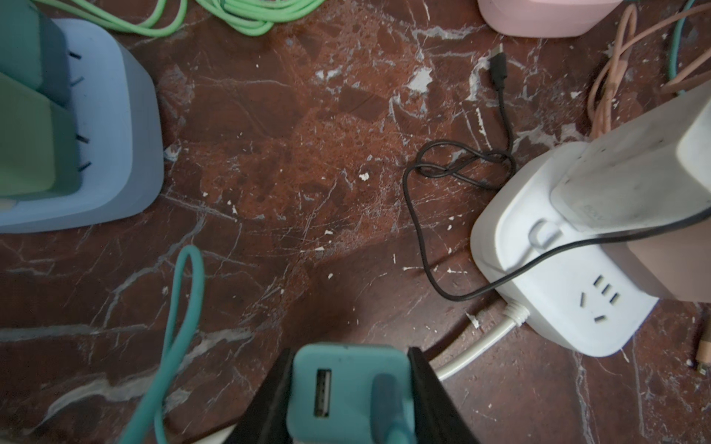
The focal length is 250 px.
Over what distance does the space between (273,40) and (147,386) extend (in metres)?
0.22

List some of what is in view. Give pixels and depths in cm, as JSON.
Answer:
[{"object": "teal plug", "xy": [339, 388], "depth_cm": 7.6}]

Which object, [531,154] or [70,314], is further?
[531,154]

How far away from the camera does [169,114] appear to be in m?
0.16

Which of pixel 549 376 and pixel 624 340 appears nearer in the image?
pixel 624 340

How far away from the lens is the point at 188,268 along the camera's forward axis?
5.95 inches

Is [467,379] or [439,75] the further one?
[439,75]

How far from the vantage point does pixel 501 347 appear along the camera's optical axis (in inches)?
6.38

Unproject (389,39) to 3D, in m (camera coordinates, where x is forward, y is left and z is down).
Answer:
(0.179, -0.025, -0.123)

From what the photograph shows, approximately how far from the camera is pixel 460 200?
0.17m

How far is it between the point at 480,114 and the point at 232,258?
19.2cm

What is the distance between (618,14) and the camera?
0.20 metres

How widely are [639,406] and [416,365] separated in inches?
7.96

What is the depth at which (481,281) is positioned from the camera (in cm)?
16.6

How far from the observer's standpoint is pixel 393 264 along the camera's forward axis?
162 mm

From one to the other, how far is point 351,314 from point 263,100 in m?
0.14

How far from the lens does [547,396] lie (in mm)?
161

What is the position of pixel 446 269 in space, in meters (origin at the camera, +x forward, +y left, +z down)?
(0.165, -0.061, 0.030)
